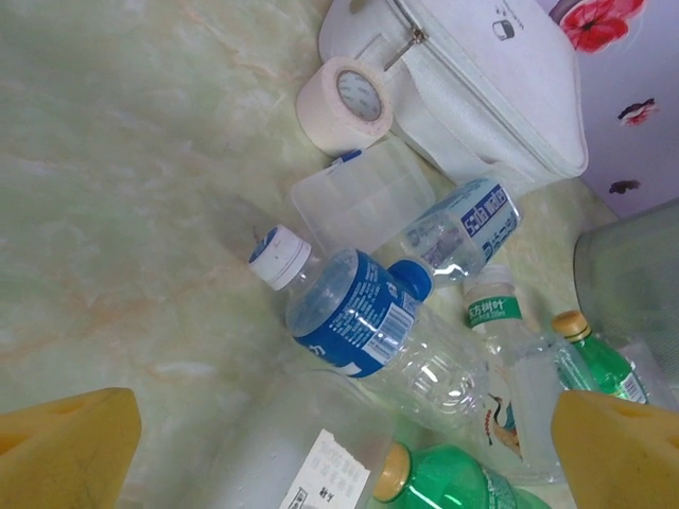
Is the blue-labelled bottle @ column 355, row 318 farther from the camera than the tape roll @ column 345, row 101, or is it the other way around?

tape roll

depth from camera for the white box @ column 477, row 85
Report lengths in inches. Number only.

12.2

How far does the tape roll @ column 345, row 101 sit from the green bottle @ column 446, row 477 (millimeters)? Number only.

247

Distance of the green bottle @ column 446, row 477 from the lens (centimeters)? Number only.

22.5

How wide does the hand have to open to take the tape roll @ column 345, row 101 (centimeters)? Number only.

7.2

